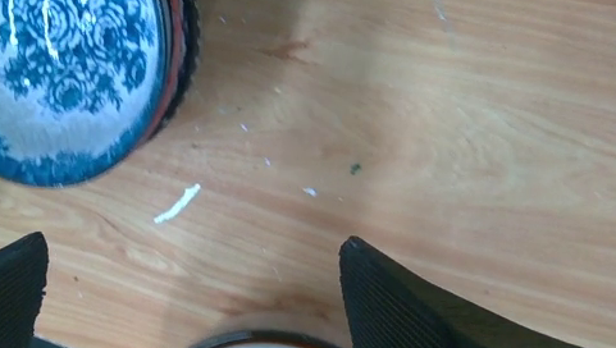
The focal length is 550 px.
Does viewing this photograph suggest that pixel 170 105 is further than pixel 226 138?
No

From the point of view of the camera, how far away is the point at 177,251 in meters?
0.298

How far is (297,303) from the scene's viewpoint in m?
0.297

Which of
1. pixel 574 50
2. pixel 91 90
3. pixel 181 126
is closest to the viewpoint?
pixel 91 90

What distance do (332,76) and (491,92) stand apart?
72 mm

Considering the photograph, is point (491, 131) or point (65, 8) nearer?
point (65, 8)

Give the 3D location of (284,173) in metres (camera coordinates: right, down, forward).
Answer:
(-0.013, 0.000, 0.284)

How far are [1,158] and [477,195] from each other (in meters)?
0.216

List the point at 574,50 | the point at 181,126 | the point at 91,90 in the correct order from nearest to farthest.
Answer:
the point at 91,90
the point at 574,50
the point at 181,126

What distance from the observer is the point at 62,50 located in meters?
0.231

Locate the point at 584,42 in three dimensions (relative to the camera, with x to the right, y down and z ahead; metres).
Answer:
(0.118, -0.057, 0.261)

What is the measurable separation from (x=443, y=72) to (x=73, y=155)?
170 mm

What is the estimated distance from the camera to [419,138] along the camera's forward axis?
27.5 cm

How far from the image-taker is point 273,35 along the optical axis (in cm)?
27.1

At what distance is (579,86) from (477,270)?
96 millimetres

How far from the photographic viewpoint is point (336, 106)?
275 millimetres

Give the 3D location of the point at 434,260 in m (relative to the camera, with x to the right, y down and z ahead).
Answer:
(0.061, 0.043, 0.286)

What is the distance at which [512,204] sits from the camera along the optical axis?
0.277m

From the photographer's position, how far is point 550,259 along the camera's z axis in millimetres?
281

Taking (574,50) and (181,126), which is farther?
(181,126)

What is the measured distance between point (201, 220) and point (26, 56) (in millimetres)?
122

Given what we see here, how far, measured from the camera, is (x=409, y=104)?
0.272m

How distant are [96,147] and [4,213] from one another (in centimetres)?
14.0
